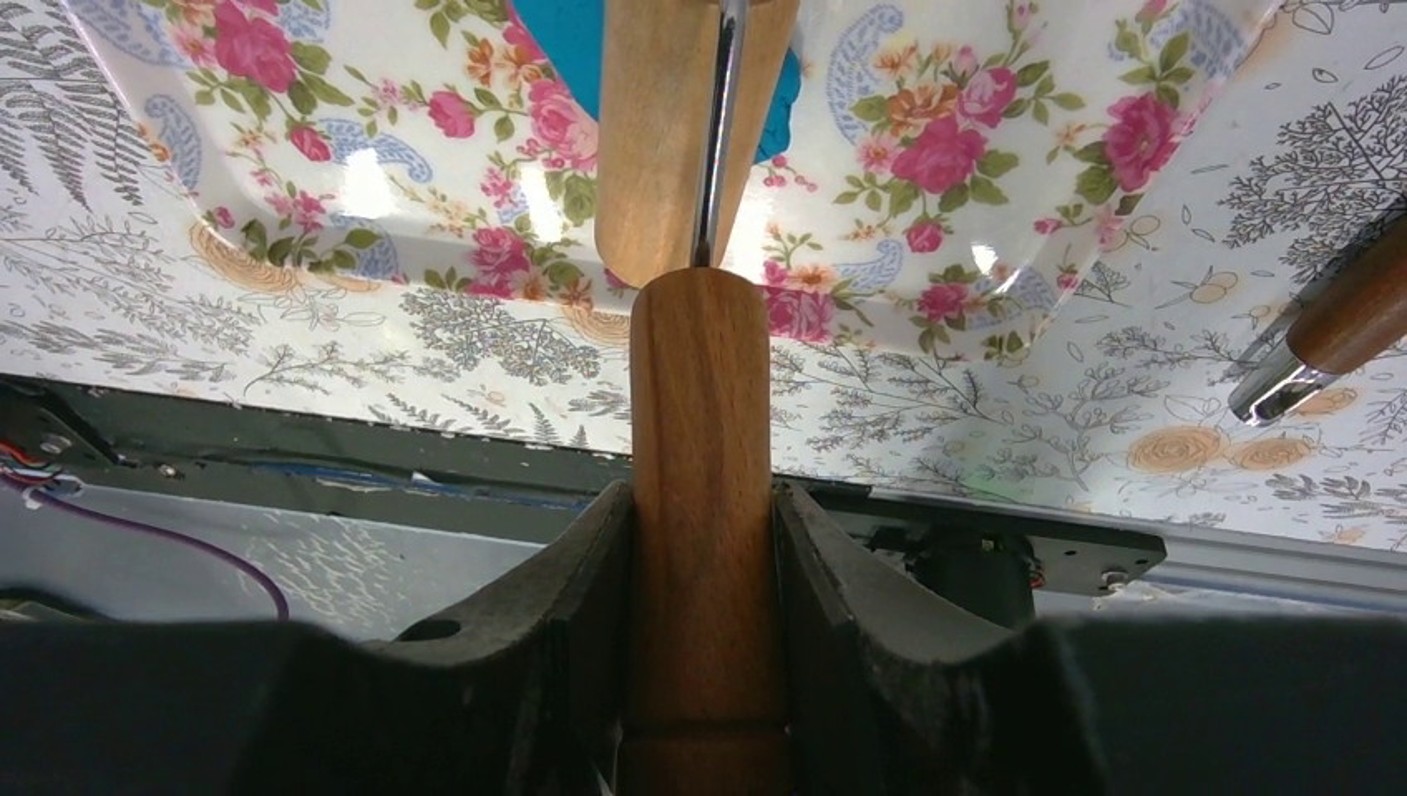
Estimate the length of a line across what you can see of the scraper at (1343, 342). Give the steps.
True span ≈ 2.5 cm
Edge pixels: (1309, 307), (1365, 364)
Apparent span = √((1365 − 1309)² + (364 − 307)²) = 80 px
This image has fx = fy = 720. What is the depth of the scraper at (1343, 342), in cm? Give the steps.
Depth = focal length × true span ÷ apparent span = 720 × 2.5 ÷ 80 = 22.5 cm
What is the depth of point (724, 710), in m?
0.107
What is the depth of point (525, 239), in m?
0.257
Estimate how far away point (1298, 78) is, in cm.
18.6
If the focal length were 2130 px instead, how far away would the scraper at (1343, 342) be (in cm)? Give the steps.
Depth = focal length × true span ÷ apparent span = 2130 × 2.5 ÷ 80 = 66.6 cm
